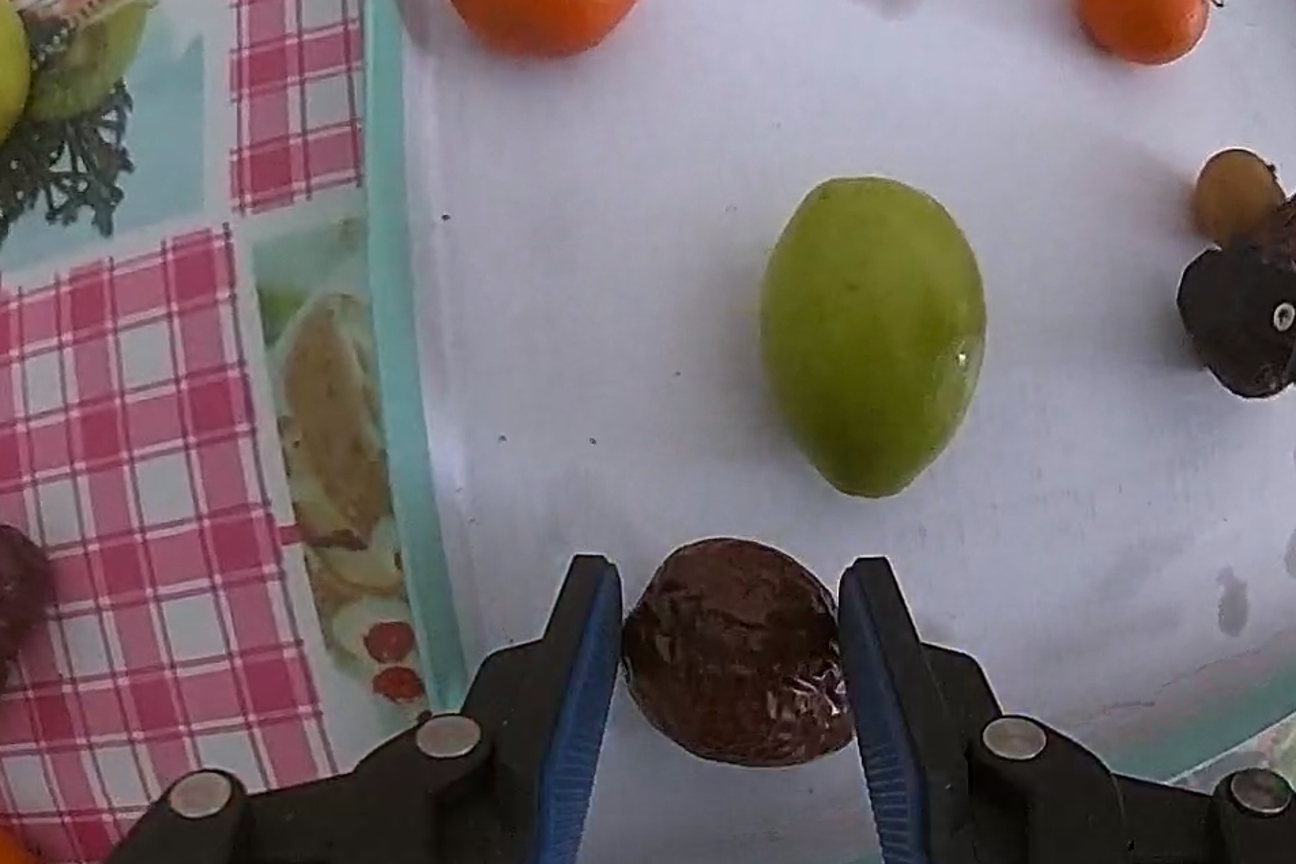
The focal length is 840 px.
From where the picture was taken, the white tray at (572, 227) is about 15 centimeters away.
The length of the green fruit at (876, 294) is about 5 centimeters.
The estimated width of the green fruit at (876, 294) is 4 centimeters.
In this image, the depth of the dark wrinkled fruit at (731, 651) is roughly 12 centimeters.
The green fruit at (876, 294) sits 13 centimeters from the camera.
